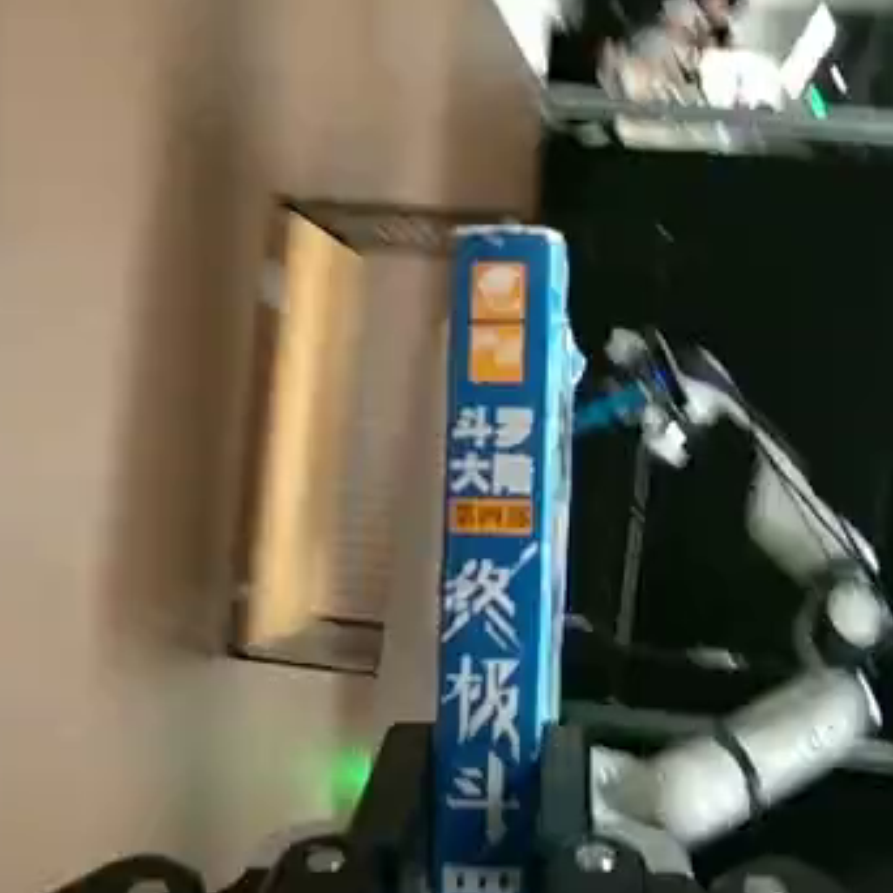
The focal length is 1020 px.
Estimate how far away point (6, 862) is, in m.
0.429
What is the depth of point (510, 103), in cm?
146.9
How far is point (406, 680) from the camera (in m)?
0.713
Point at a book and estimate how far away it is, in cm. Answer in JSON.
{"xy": [502, 643], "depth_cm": 13.5}
